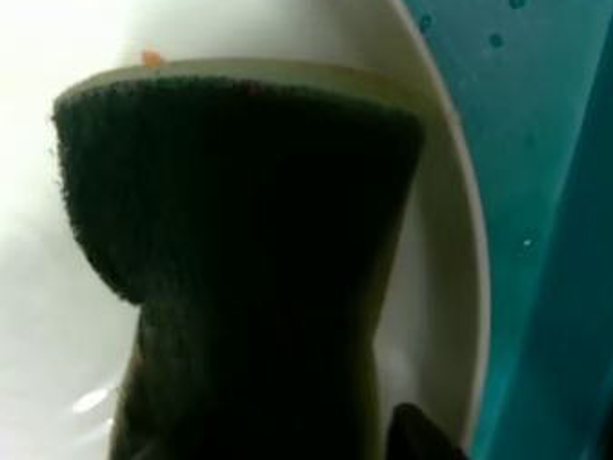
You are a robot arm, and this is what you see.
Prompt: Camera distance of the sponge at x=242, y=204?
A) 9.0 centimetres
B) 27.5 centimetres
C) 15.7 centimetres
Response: A

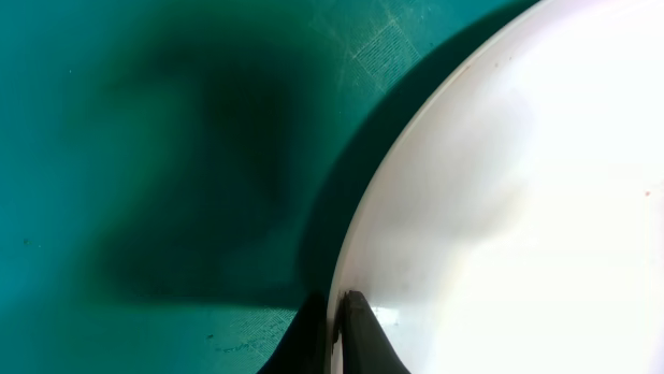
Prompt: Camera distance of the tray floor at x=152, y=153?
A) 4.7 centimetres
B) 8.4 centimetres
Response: B

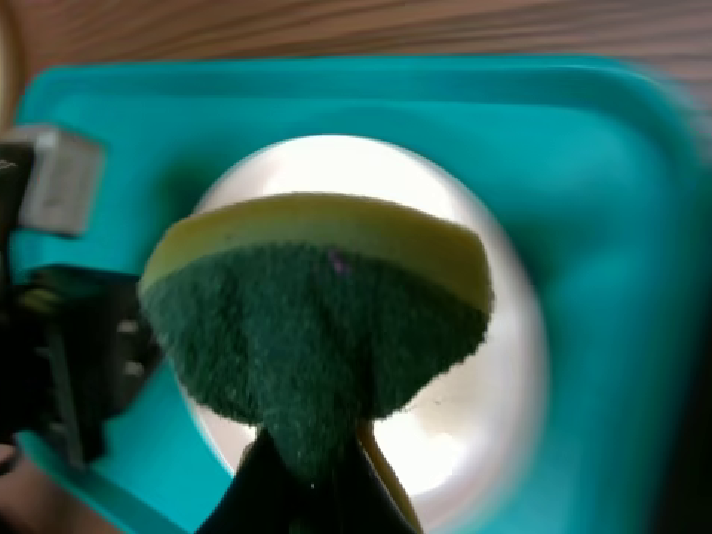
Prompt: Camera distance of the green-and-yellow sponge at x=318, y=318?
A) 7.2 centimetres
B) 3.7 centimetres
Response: A

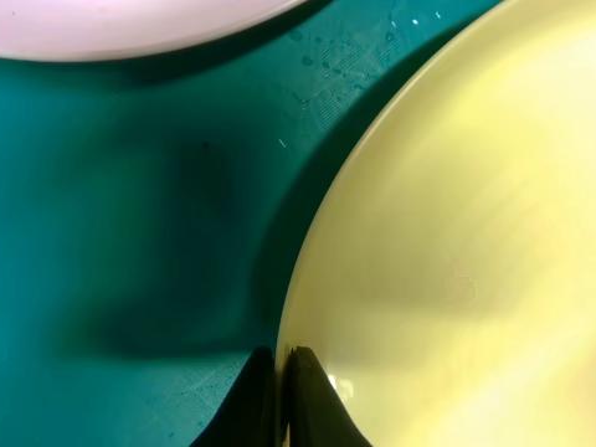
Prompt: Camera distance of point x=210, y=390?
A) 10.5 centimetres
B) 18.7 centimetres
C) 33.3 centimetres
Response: A

